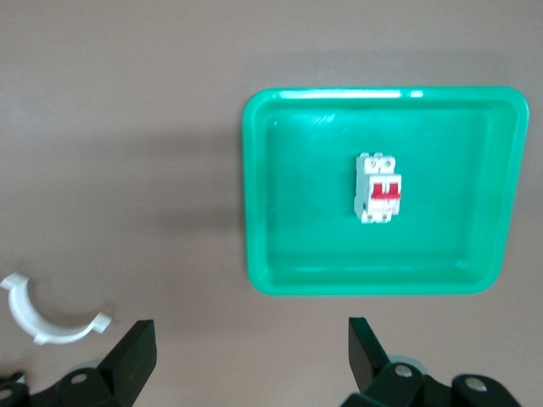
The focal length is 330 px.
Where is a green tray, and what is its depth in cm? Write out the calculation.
Location: (455, 139)
Edges: (246, 192), (514, 190)
Size in the image = sqrt((514 - 246)**2 + (192 - 190)**2) = 268 px
Actual size ~ 33.0 cm
Distance from the camera = focal length * actual size / size in the image = 330 * 33.0 / 268 = 40.6 cm
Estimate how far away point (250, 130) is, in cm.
38.6
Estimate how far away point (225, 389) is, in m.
0.517
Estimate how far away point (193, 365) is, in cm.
50.5
